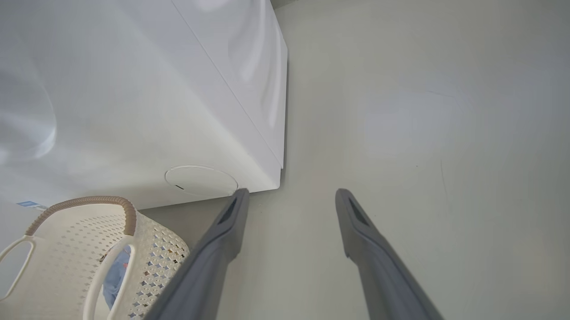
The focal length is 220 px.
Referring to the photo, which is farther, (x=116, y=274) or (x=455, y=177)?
(x=116, y=274)

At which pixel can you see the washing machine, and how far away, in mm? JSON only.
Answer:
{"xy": [134, 88], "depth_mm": 178}

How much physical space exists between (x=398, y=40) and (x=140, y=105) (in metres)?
0.489

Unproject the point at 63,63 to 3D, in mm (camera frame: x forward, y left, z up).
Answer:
(157, 168, 72)

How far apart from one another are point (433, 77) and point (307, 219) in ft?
1.052

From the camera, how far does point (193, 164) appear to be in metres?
0.278

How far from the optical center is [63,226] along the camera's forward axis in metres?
0.382

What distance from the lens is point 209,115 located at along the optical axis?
20.4 cm

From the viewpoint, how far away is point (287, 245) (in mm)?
308

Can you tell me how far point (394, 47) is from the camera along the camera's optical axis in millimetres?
445

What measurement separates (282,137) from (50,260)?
47.5cm

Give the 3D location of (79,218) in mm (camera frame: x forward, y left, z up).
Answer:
(380, 373, -108)

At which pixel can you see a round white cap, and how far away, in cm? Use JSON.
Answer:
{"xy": [201, 180], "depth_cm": 32.0}

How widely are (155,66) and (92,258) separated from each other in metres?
0.473

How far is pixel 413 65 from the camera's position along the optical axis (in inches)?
15.72

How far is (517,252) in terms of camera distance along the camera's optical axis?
0.690 feet

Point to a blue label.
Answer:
[26, 204]

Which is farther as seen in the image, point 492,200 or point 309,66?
point 309,66

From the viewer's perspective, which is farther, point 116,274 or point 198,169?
point 116,274

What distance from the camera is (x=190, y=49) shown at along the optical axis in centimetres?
19.0
